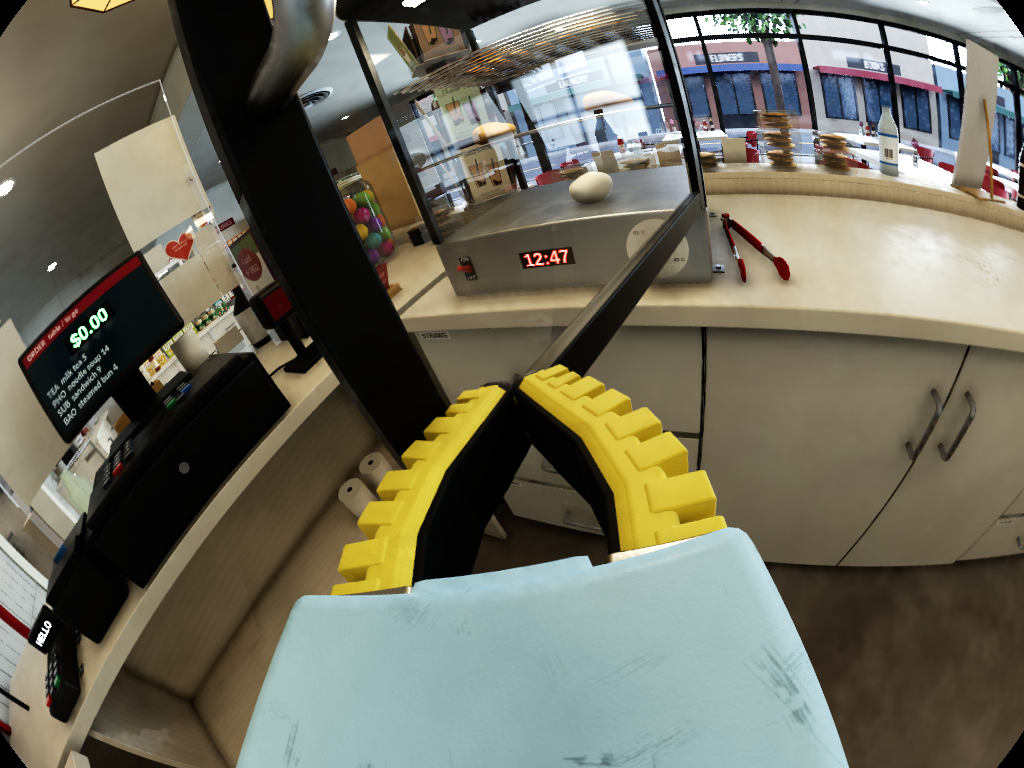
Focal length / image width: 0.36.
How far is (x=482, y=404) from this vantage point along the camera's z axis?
0.12m

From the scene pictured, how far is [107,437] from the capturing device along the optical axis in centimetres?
190.9

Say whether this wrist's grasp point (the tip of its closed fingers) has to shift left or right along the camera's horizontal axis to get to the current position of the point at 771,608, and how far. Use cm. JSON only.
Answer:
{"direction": "right", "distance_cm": 2.7}

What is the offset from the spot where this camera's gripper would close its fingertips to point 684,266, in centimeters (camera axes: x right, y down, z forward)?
(23.3, -17.2, 31.7)

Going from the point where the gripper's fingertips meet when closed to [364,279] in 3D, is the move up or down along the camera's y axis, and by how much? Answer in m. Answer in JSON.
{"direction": "up", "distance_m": 0.040}

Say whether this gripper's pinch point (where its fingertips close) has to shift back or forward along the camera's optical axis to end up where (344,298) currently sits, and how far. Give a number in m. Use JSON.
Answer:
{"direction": "back", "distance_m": 0.048}

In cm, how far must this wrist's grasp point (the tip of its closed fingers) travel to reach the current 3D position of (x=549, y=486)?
82.9

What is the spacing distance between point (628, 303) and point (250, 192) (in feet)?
0.71

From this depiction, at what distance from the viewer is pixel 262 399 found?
504 millimetres

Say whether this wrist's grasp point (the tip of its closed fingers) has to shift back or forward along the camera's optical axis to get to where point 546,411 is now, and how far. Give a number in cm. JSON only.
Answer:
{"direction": "back", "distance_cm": 2.9}

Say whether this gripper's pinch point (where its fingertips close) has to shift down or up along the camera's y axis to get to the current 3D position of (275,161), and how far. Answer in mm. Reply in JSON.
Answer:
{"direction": "up", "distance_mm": 66}

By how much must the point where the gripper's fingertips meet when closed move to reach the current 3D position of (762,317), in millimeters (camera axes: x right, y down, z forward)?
(310, -94, 250)

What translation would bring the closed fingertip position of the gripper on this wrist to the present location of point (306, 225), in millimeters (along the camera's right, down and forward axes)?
(-56, -51, -61)

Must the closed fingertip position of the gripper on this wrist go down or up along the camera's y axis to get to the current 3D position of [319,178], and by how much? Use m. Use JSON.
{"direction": "up", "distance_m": 0.064}

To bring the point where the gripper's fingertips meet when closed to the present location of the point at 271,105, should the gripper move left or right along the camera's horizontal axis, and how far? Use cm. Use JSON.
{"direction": "left", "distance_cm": 5.8}

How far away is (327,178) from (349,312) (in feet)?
0.12

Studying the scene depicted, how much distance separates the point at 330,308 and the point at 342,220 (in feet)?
0.08

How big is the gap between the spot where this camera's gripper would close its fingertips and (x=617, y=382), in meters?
0.49

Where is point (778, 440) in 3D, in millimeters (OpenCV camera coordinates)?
(450, 95, 514)

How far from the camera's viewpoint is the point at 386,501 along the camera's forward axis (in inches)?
3.55
